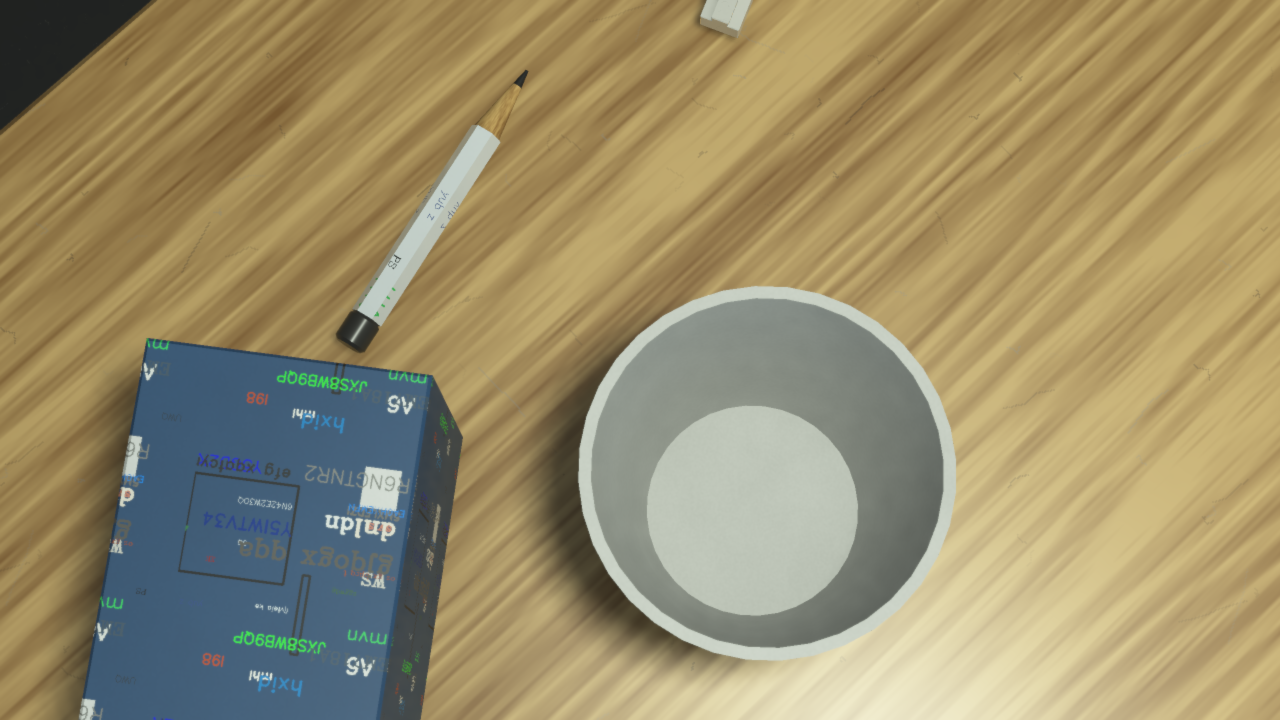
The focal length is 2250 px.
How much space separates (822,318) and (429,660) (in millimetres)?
147

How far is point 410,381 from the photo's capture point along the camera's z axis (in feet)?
1.734

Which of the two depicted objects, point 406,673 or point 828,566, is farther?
point 828,566

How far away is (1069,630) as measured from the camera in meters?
0.610

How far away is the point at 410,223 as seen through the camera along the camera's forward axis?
62.5 centimetres

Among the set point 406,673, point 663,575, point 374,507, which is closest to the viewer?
point 374,507

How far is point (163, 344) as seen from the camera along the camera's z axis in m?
0.530

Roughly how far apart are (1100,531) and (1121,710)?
0.159ft

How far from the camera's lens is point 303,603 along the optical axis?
20.42 inches

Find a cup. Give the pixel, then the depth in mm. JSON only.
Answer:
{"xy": [767, 473], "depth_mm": 615}

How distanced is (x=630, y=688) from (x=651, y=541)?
0.131 feet

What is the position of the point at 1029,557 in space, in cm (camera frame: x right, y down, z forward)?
(10.6, 5.4, 61.4)

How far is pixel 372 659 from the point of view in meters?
0.516

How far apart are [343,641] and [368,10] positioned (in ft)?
0.683

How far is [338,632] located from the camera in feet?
1.697

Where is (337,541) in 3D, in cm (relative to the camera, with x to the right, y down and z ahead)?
(-7.0, 4.2, 52.1)

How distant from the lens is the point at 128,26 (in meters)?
0.644

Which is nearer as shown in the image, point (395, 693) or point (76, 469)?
point (395, 693)
